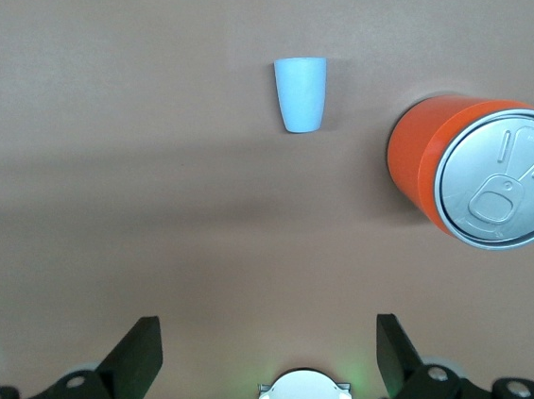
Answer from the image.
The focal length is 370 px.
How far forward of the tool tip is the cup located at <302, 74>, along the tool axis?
367 millimetres
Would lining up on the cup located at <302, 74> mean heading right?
yes
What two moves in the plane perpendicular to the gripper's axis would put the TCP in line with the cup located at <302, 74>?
27 millimetres to the right and 175 millimetres up
